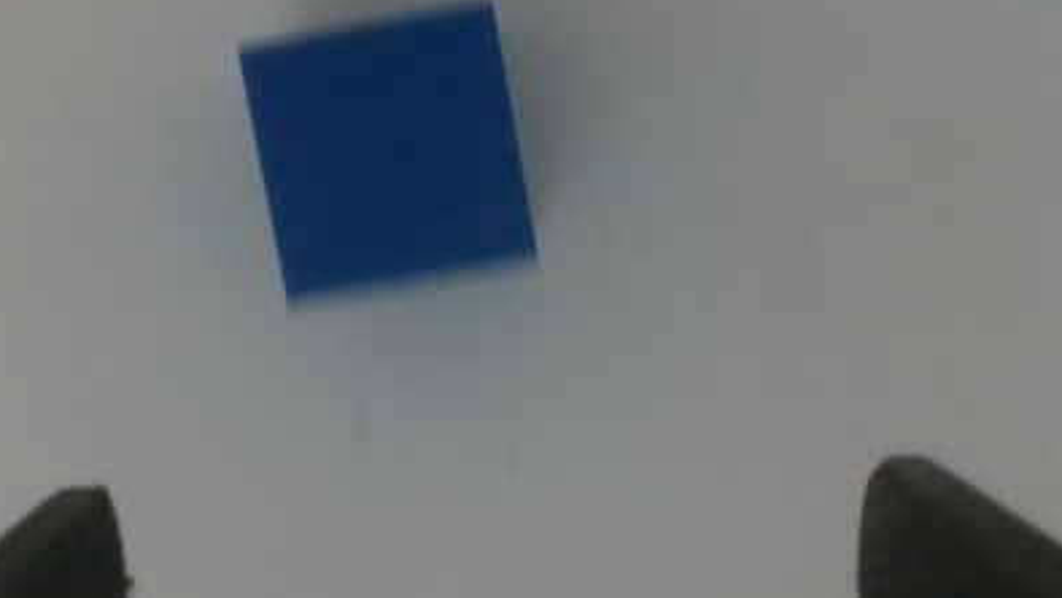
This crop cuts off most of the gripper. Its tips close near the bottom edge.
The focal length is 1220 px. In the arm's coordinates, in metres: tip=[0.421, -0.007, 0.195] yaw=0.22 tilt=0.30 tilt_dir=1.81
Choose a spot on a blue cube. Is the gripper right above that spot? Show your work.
Blue cube: at (378, 95)
Going straight down, the gripper lands at: (485, 346)
Offset right in the picture ~ -0.019 m
Offset up in the picture ~ 0.056 m
Picture right, in the arm's axes = (cos(yaw), sin(yaw)) = (cos(0.22), sin(0.22)) = (0.976, 0.218)
Picture up, in the arm's axes = (-sin(yaw), cos(yaw)) = (-0.218, 0.976)
Move = offset right * picture right + offset up * picture up = -0.019 * (0.976, 0.218) + 0.056 * (-0.218, 0.976) = (-0.031, 0.051) m
New position = tip + move = (0.421, -0.007) + (-0.031, 0.051) = (0.390, 0.044) m
Length of the move = sqrt((-0.031)**2 + 0.051**2) = 0.060 m
Lined up (within 0.02 m)? 0.060 >= 0.02, so no
